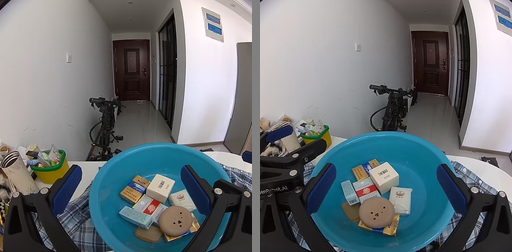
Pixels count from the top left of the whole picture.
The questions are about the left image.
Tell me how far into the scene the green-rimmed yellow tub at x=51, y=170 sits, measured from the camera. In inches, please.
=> 11.8
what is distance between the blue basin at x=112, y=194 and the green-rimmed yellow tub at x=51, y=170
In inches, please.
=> 8.1
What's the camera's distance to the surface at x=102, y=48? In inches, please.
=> 86.5
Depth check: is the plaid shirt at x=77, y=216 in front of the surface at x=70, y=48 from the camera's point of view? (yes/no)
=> Yes.
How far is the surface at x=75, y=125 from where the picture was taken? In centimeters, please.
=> 123.2
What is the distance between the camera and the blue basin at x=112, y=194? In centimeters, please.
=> 27.1
